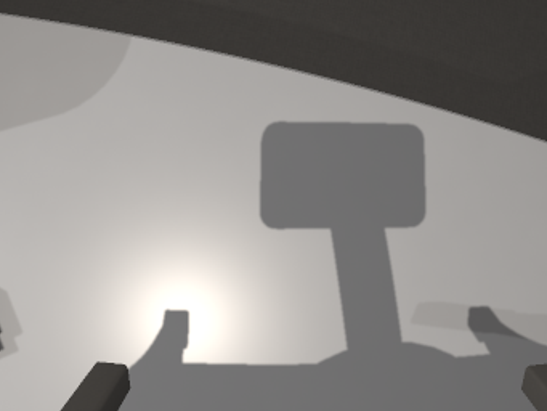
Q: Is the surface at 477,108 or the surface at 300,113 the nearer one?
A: The surface at 300,113
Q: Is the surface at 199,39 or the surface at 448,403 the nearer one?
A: The surface at 448,403
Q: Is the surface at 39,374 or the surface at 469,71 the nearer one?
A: The surface at 39,374
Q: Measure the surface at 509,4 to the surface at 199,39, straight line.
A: 3.0 feet
